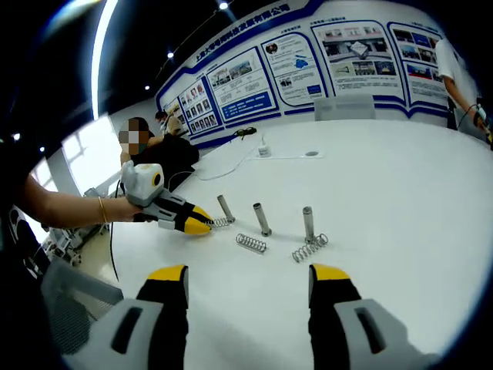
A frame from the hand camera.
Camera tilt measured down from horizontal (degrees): 25
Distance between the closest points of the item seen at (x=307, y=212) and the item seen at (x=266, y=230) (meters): 0.058
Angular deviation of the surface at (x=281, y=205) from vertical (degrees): 90
